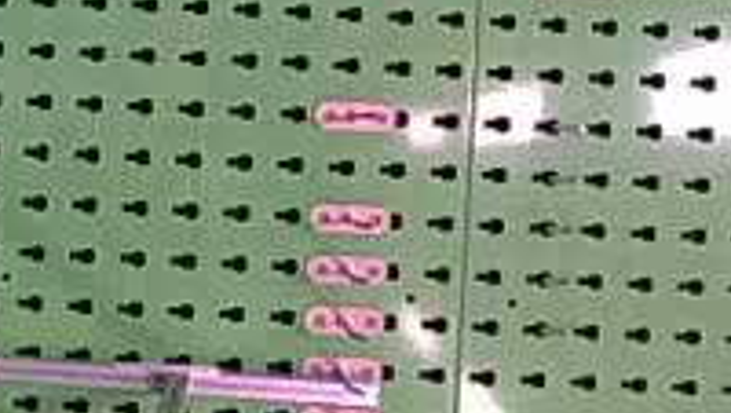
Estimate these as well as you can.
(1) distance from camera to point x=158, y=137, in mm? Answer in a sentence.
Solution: The estimated depth of point x=158, y=137 from the camera is 775 mm.
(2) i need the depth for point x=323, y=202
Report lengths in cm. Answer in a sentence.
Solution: In camera coordinates, point x=323, y=202 has a depth of 81 cm.
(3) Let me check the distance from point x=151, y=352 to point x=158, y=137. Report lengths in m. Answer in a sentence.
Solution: distance from point x=151, y=352 to point x=158, y=137 is roughly 0.22 m
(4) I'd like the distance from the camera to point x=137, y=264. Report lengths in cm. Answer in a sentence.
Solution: Seen from the camera, point x=137, y=264 lies at a depth of 79 cm.
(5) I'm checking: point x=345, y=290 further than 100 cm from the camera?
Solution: No.
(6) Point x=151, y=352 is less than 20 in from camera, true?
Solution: No.
